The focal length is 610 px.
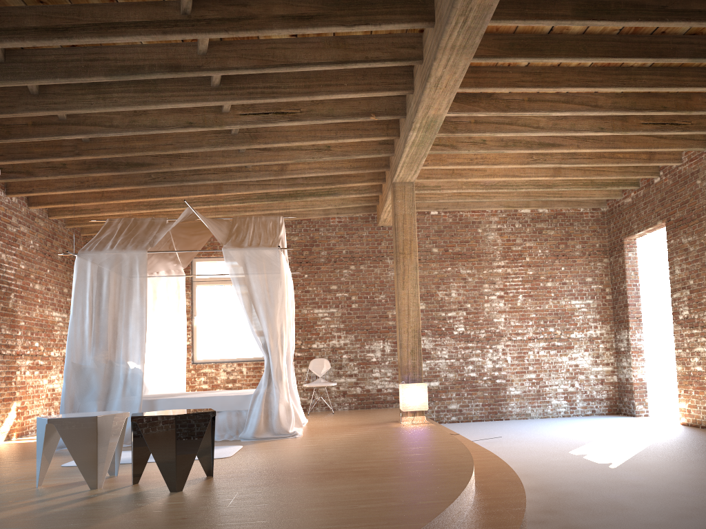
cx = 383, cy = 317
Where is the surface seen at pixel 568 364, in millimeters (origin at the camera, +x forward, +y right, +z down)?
(10657, 3249, 824)

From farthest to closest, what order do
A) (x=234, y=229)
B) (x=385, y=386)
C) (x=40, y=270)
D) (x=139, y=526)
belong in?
(x=385, y=386), (x=40, y=270), (x=234, y=229), (x=139, y=526)

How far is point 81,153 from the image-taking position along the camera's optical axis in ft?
21.9

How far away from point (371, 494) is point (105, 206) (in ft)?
23.9

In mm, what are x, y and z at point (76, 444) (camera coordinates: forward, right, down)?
(4073, -2053, 855)

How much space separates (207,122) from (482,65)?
9.28ft

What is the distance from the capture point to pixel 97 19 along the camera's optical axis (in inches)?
176

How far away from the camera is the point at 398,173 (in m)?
7.61

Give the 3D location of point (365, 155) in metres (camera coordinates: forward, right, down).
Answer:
(7.57, -0.24, -2.01)

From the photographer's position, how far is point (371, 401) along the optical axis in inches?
406

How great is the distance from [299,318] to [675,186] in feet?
20.1

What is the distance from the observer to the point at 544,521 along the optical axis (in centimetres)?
395

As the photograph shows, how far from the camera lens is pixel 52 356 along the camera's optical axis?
8.88 m

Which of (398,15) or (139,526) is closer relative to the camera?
(139,526)

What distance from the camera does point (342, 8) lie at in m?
4.64

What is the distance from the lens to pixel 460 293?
417 inches

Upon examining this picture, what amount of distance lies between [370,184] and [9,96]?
15.0 feet

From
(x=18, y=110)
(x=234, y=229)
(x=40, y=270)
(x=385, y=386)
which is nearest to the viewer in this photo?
(x=18, y=110)

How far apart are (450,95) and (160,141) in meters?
3.36

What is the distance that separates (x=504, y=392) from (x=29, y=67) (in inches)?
322

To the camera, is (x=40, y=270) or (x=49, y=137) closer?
(x=49, y=137)

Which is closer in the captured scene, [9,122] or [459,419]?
[9,122]

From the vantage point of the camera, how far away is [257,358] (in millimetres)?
10268
